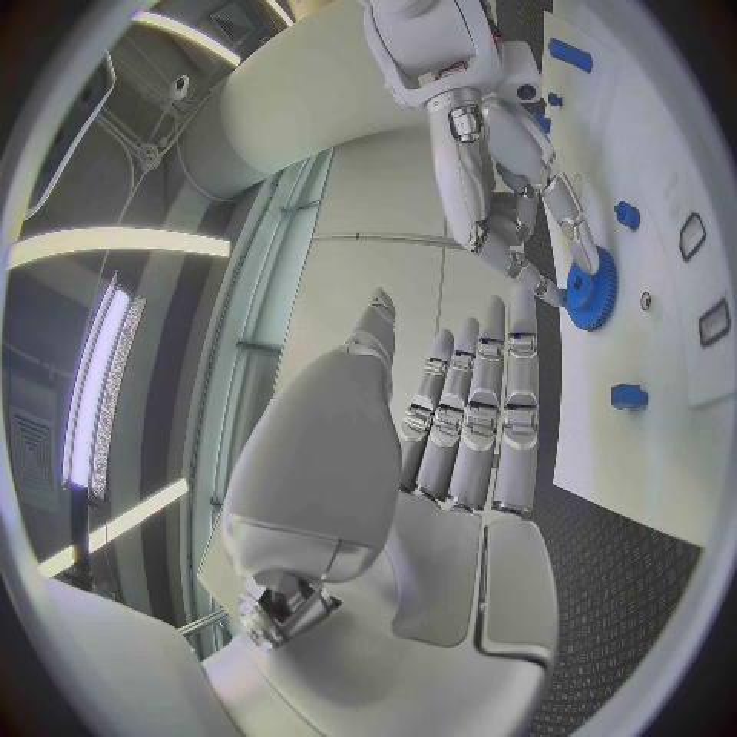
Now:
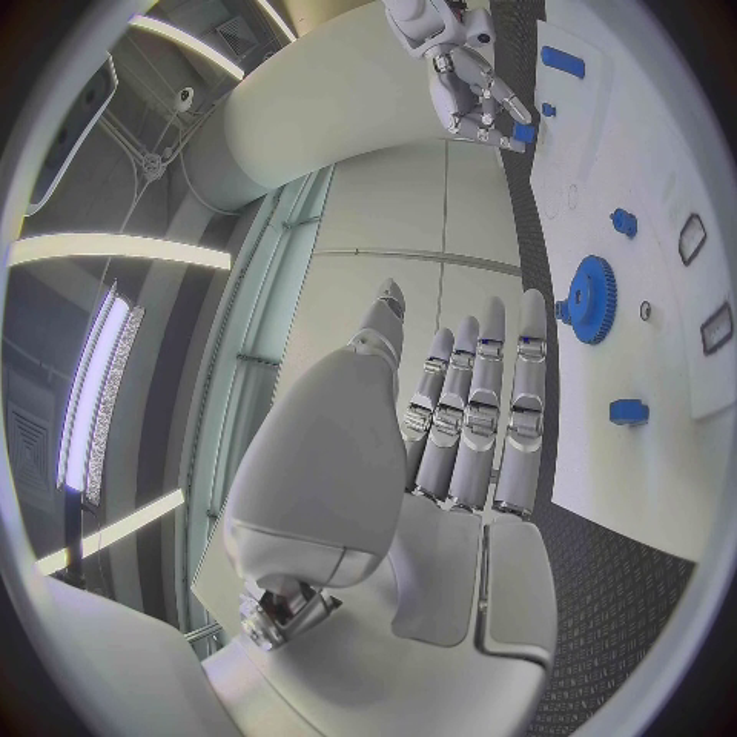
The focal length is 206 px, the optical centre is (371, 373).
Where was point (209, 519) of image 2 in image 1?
[213, 507]
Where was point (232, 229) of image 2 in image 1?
[230, 215]
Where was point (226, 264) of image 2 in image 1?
[225, 252]
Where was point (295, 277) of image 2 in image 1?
[295, 262]
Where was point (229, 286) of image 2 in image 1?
[229, 273]
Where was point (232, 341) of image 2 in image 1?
[232, 329]
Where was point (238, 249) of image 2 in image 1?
[237, 236]
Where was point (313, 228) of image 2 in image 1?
[313, 212]
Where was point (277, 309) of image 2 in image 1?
[277, 295]
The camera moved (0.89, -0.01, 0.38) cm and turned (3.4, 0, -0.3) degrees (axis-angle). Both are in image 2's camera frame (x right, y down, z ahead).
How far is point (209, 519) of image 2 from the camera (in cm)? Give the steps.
Match in image 1: (213, 507)
Lens distortion: too large to triangulate
Depth by eye ≈ 141.3 cm
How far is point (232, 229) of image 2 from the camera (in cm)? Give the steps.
Match in image 1: (230, 215)
Lens distortion: too large to triangulate
Depth by eye ≈ 153.2 cm
